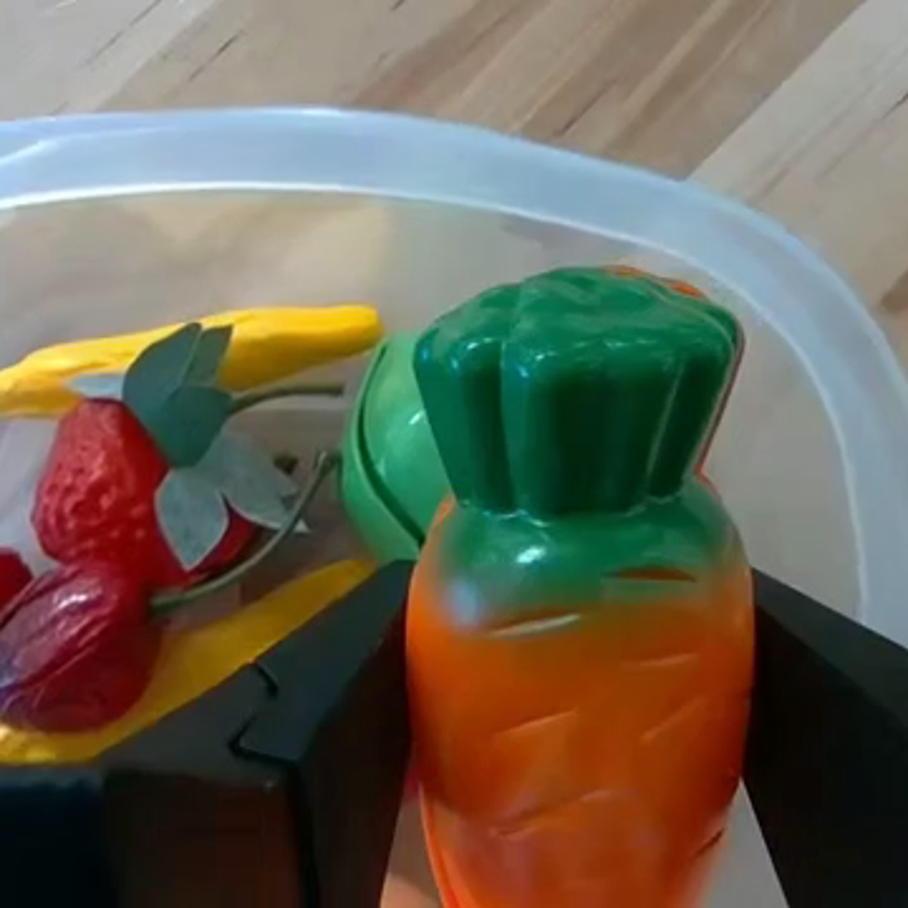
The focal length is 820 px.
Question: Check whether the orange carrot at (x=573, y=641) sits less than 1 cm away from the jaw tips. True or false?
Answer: False

